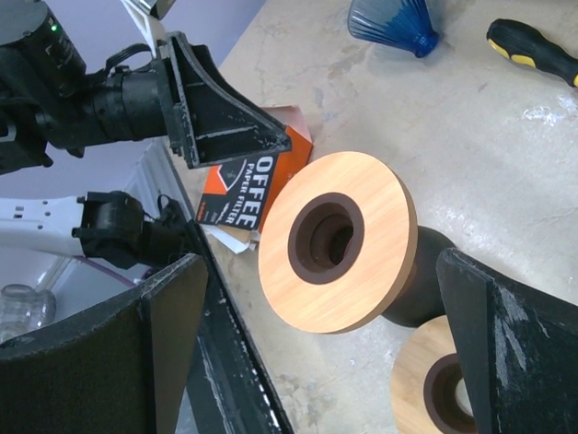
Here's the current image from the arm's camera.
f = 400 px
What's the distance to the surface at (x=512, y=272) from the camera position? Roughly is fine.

~305 millimeters

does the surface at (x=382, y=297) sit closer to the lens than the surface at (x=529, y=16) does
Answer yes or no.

Yes

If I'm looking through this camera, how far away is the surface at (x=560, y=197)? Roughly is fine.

~297 millimeters

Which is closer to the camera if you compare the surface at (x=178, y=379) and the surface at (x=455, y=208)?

The surface at (x=178, y=379)

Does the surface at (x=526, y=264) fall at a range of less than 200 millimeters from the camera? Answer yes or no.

No

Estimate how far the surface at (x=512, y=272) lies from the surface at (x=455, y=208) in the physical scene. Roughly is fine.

~76 millimeters

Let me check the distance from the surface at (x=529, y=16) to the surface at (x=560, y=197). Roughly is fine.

~187 millimeters

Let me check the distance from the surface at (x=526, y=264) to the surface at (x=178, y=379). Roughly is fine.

~284 millimeters

